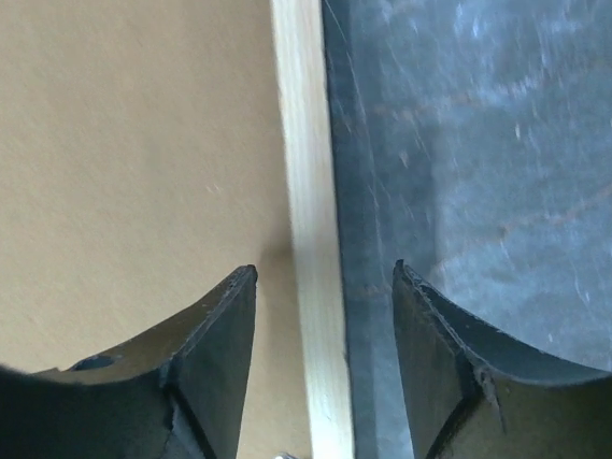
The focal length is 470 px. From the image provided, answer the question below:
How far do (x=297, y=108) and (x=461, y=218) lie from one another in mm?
69

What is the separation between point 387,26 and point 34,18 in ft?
0.405

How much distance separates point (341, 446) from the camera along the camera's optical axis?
0.568 ft

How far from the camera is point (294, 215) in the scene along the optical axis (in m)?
0.159

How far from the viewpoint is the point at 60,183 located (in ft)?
0.572

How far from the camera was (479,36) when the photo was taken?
0.151 meters

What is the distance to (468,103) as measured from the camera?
0.509ft

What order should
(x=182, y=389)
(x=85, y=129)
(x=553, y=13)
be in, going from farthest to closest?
1. (x=85, y=129)
2. (x=553, y=13)
3. (x=182, y=389)

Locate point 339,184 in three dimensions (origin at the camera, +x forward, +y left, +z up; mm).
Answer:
(165, -12, 16)

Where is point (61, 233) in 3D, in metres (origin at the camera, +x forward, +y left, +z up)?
(0.177, 0.091, -0.002)

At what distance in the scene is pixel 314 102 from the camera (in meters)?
0.153

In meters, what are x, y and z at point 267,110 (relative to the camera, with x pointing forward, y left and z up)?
(0.161, 0.013, 0.041)

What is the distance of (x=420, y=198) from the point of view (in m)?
0.162

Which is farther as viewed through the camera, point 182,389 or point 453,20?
point 453,20

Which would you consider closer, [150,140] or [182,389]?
[182,389]

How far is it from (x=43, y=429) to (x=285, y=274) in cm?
12.7

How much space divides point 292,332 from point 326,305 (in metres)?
0.019

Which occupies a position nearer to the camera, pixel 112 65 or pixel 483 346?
pixel 483 346

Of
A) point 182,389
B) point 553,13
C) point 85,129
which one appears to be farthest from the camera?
point 85,129

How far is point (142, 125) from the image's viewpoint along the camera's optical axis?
16.7 cm

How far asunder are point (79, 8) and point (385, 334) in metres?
0.159

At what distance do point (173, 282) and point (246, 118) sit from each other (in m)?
0.066

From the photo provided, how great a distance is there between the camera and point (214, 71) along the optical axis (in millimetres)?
161
